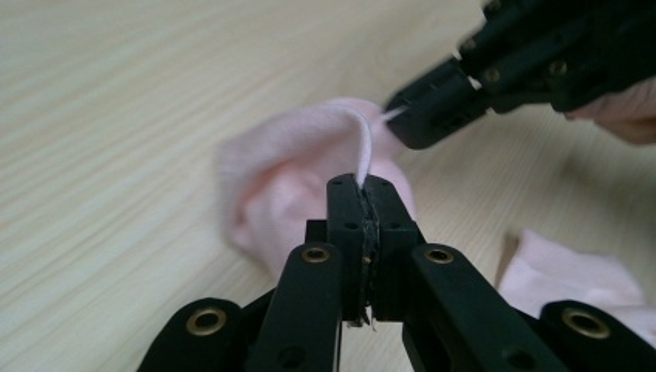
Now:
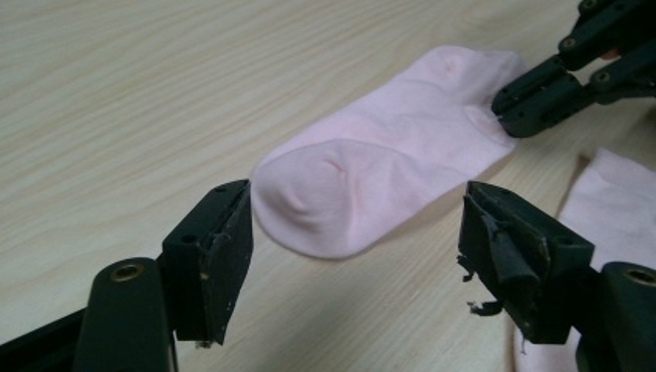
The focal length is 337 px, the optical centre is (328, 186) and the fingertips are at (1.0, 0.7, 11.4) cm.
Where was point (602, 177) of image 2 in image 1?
[531, 266]
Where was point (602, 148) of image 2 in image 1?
[527, 230]
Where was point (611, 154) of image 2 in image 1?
[537, 238]
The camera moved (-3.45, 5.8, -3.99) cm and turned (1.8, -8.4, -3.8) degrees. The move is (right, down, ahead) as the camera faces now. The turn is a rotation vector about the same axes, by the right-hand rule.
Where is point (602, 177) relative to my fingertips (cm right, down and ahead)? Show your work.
Same point in image 1: (531, 266)
Lens distortion: small
Without the rotation = (531, 266) rotated by (-1.8, 8.4, 3.8) degrees = (601, 303)
Disparity in y = 303 - 177 = 126 px
Pixels from centre = 303 - 186 = 117 px
Depth = (focal length * move down - pixels from centre * move ahead) / disparity = (337 * 5.8 - 117 * (-3.99)) / 126 = (1954.6 - (-466.83)) / 126 = 2421.43 / 126 = 19.2 cm
Right of the camera: about 15.8 cm
Down from the camera: about -0.5 cm
Offset = (right, down, depth) - fingertips = (15.8, -0.5, 19.2) - (1.0, 0.7, 11.4) = (14.8, -1.2, 7.8) cm
Is that point where the fingertips would close? no
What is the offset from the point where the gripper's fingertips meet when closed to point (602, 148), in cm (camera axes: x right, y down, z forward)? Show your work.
Same point in image 1: (527, 230)
Lens distortion: small
Without the rotation = (527, 230) rotated by (-1.8, 8.4, 3.8) degrees = (598, 263)
Disparity in y = 263 - 148 = 115 px
Pixels from centre = 263 - 186 = 77 px
Depth = (focal length * move down - pixels from centre * move ahead) / disparity = (337 * 5.8 - 77 * (-3.99)) / 115 = (1954.6 - (-307.23)) / 115 = 2261.83 / 115 = 19.7 cm
Right of the camera: about 16.2 cm
Down from the camera: about -2.3 cm
Offset = (right, down, depth) - fingertips = (16.2, -2.3, 19.7) - (1.0, 0.7, 11.4) = (15.2, -3.0, 8.3) cm
Is that point where the fingertips would close? no
